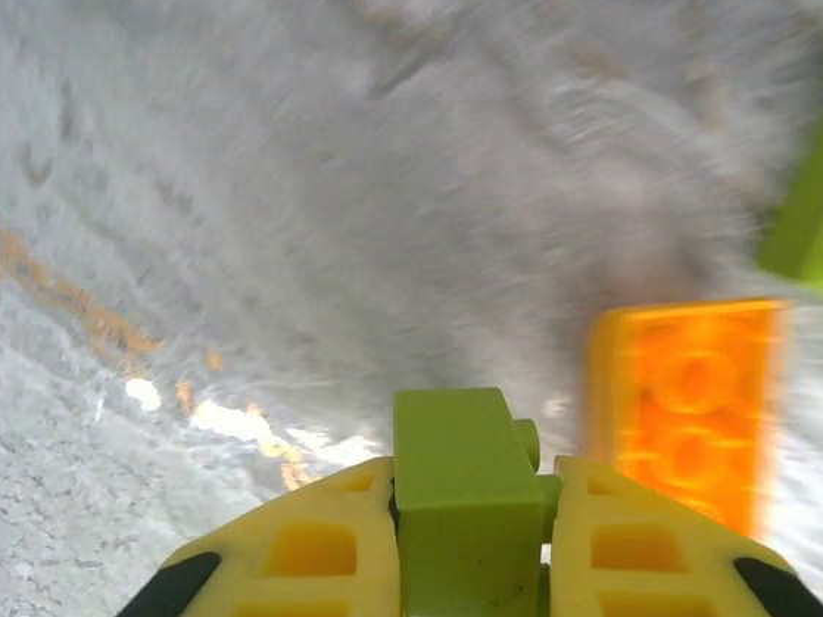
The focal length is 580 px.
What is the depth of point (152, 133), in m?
0.10
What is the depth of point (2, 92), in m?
0.10
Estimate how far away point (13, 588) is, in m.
0.12
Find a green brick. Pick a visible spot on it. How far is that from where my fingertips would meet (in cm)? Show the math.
Where the fingertips would meet: at (473, 495), depth ≈ 9.3 cm
Green brick: at (455, 461), depth ≈ 7.9 cm
Ahead = object depth - fingertip depth = 7.9 - 9.3 = -1.4 cm
Right of the fingertips ≈ -0.3 cm
Down from the fingertips ≈ -1.0 cm
Total distance = √(ahead² + right² + down²) = √((-1.4)² + (-0.3)² + (-1.0)²) = 1.7 cm
